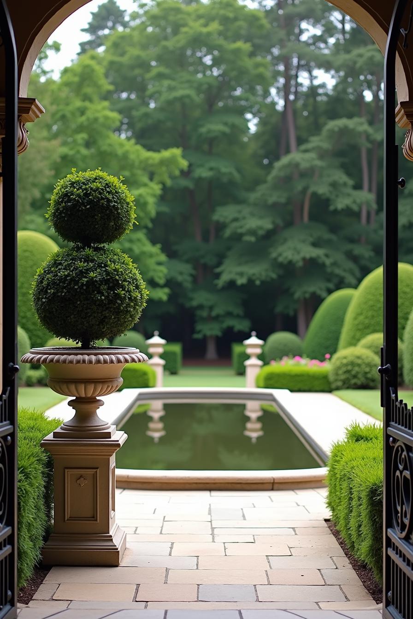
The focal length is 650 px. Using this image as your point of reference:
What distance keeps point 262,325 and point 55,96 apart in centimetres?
1260

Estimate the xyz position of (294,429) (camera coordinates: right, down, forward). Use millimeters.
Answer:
(1359, 1855, 9992)

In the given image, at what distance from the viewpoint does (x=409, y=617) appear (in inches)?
111

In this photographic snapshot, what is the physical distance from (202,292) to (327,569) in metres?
20.5

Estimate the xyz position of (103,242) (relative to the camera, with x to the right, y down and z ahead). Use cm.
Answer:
(-71, -46, 448)

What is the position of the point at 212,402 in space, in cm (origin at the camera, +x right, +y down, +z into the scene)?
(12, 191, 1331)

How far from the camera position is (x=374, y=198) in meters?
24.1

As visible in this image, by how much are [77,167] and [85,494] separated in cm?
1796

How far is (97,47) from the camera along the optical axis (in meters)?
32.9

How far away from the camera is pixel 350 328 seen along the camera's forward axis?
15.5 metres

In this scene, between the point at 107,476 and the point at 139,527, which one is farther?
the point at 139,527

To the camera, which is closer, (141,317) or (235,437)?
(235,437)

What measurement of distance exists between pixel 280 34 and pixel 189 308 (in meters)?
11.6

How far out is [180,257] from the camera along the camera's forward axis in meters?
25.7

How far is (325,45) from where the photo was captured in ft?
86.4

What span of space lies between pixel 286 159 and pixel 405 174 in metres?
4.99

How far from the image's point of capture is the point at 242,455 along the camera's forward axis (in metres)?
8.23

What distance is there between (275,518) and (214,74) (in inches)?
913

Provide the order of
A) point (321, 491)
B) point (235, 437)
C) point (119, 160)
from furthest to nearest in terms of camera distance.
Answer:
point (119, 160), point (235, 437), point (321, 491)

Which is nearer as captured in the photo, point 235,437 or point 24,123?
point 24,123

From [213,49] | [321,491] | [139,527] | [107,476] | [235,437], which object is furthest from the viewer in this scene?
[213,49]

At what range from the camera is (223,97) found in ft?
86.9

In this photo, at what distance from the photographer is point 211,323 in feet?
80.5
